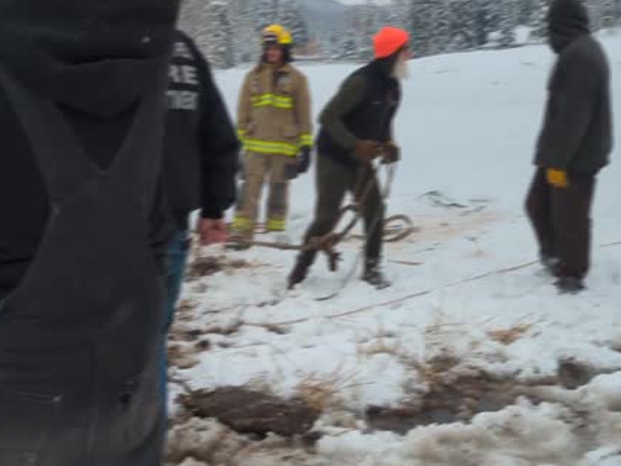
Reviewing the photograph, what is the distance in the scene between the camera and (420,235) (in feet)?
26.6

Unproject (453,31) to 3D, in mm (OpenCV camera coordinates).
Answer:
(11584, -16336, 65015)

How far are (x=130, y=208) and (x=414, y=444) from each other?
7.13ft

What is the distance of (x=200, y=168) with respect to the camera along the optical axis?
2.83 metres

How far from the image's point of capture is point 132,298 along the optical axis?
167cm

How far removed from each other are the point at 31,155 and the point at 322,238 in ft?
15.3

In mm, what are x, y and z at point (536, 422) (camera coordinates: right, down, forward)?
(1008, 846, 3581)

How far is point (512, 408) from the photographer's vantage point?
147 inches

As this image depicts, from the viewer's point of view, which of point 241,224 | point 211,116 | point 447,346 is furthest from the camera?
point 241,224

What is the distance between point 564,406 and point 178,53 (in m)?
2.43

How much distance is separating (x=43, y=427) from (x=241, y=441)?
198 cm

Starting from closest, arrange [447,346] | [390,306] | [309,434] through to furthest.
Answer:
[309,434] → [447,346] → [390,306]

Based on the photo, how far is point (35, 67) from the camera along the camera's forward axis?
143 cm

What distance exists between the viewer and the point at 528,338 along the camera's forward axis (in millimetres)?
4643

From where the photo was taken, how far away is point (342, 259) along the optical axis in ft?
23.3

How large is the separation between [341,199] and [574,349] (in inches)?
92.4

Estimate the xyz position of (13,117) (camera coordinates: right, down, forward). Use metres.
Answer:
(-0.54, -0.21, 1.43)

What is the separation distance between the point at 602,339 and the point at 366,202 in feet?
7.13

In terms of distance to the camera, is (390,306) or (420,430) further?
(390,306)

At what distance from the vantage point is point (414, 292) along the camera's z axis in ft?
19.1

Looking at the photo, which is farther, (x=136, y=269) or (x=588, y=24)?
(x=588, y=24)

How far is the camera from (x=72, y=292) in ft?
5.03

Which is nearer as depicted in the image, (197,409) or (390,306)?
(197,409)
